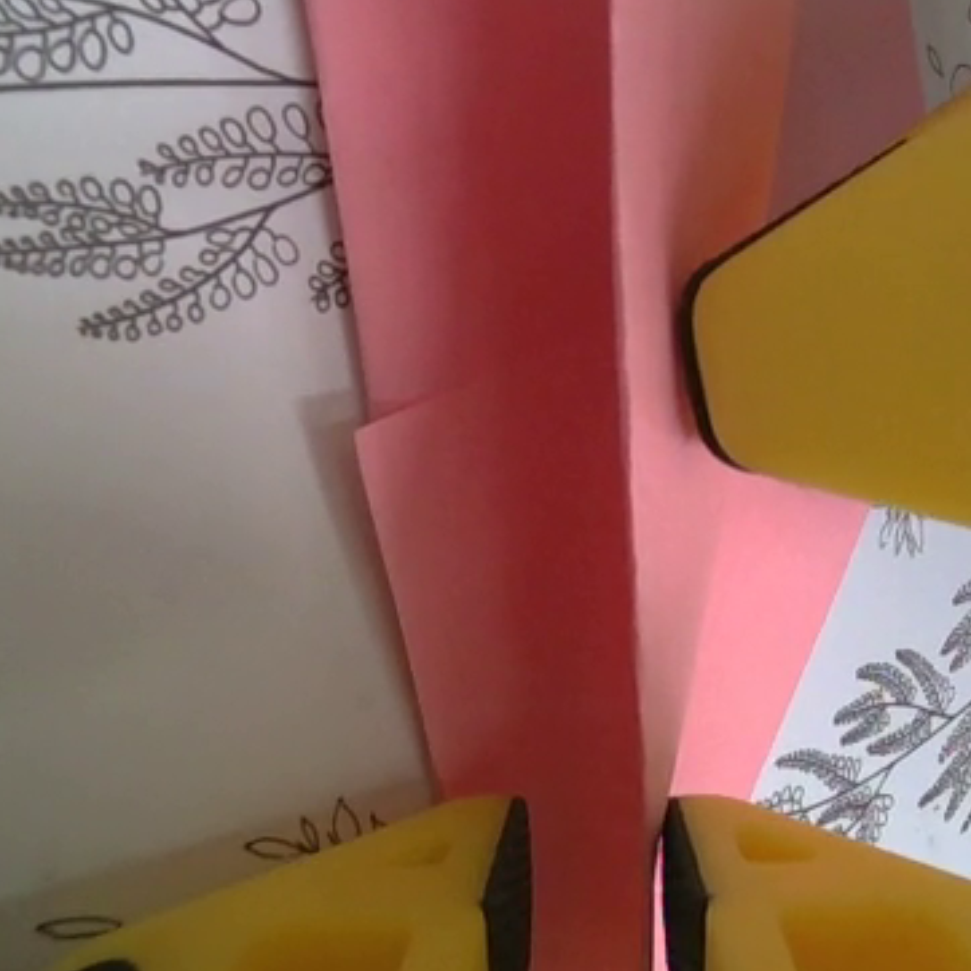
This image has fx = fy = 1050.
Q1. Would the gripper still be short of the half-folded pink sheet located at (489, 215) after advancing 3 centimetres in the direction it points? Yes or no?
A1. no

